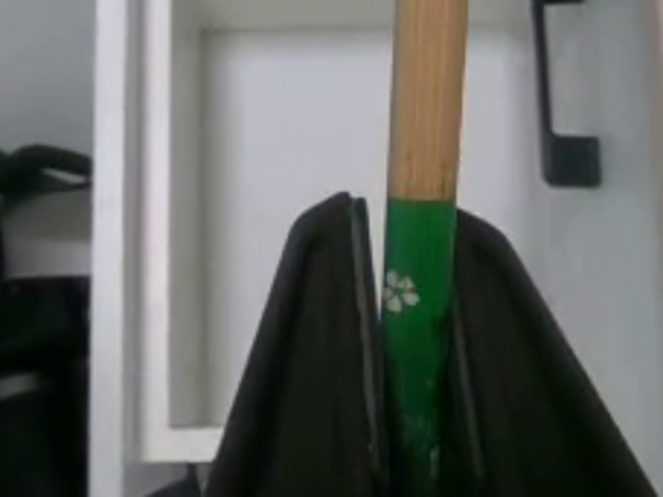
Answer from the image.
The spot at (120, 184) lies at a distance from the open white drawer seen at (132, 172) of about 1.9cm.
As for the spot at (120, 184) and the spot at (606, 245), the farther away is the spot at (120, 184).
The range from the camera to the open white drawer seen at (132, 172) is 54.8cm.
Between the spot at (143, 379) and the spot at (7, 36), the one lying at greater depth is the spot at (7, 36).
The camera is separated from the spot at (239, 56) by 66.8cm.
